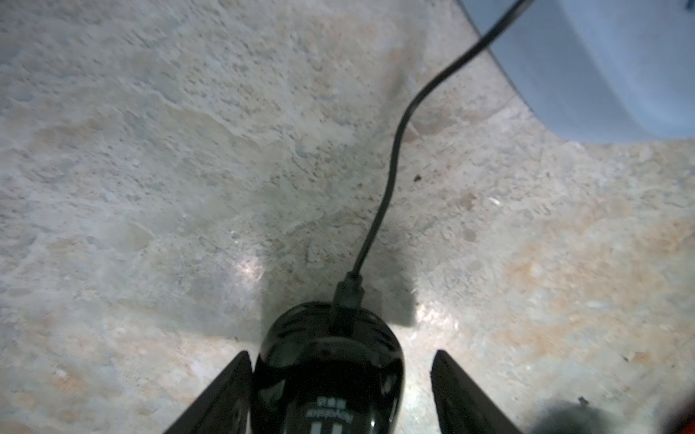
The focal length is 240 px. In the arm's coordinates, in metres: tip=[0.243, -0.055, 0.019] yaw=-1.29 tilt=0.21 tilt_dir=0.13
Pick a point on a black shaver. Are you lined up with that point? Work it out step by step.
Black shaver: pixel (326, 375)
Going straight down, the gripper lands at: (343, 359)
Gap right in the picture ≈ -0.006 m
Gap up in the picture ≈ 0.013 m (as if seen from straight overhead; perspective puts the point's pixel below the landing spot)
Picture right, in the arm's axes = (cos(yaw), sin(yaw)) = (cos(-1.29), sin(-1.29)) = (0.277, -0.961)
Picture up, in the arm's axes = (-sin(yaw), cos(yaw)) = (0.961, 0.277)
Move = gap right · picture right + gap up · picture up = -0.006 · (0.277, -0.961) + 0.013 · (0.961, 0.277) = (0.011, 0.009) m
New position = tip + move = (0.243, -0.055) + (0.011, 0.009) = (0.254, -0.046) m
Distance to move = √(0.011² + 0.009²) = 0.014 m
Lined up (within 0.02 m)? 0.014 < 0.02, so yes
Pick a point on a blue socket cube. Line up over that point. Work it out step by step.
Blue socket cube: pixel (601, 64)
Going straight down, the gripper lands at: (343, 359)
Gap right in the picture ≈ 0.062 m
Gap up in the picture ≈ 0.091 m
Picture right, in the arm's axes = (cos(yaw), sin(yaw)) = (cos(-1.29), sin(-1.29)) = (0.277, -0.961)
Picture up, in the arm's axes = (-sin(yaw), cos(yaw)) = (0.961, 0.277)
Move = gap right · picture right + gap up · picture up = 0.062 · (0.277, -0.961) + 0.091 · (0.961, 0.277) = (0.105, -0.034) m
New position = tip + move = (0.243, -0.055) + (0.105, -0.034) = (0.348, -0.089) m
Distance to move = √(0.105² + (-0.034)²) = 0.110 m
Lined up to begin with (within 0.02 m)? 0.110 ≥ 0.02, so no
